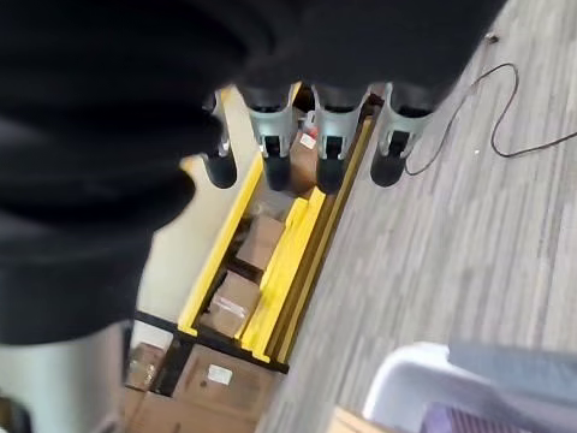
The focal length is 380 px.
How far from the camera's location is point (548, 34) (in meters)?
1.206

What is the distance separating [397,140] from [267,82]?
82mm

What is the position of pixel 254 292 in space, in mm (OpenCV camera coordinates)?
(-172, 383, 1853)

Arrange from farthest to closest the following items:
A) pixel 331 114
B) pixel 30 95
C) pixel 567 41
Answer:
pixel 567 41
pixel 331 114
pixel 30 95

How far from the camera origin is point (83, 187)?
0.204ft

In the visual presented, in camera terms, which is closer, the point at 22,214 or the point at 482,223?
the point at 22,214

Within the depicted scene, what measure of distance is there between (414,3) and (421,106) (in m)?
0.059

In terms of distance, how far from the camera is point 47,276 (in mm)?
64

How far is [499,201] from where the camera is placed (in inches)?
41.48

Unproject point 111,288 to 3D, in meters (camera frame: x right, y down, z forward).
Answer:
(-0.034, 0.014, 0.072)

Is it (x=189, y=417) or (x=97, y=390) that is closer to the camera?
(x=97, y=390)

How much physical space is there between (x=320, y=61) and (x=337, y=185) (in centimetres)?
12.0

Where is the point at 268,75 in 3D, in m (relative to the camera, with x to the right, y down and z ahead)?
(-0.005, -0.034, 0.096)

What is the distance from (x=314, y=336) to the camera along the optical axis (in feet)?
5.703

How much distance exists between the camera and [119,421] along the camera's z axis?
9.8 cm

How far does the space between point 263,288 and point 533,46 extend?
141.3cm

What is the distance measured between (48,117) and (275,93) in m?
0.088

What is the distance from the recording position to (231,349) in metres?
1.750

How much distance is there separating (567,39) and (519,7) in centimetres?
41.0

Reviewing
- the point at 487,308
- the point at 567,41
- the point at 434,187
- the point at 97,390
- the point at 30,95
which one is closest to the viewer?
the point at 30,95

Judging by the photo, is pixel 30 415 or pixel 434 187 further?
pixel 434 187

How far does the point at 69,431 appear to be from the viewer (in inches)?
3.06

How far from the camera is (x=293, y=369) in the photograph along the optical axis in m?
1.770
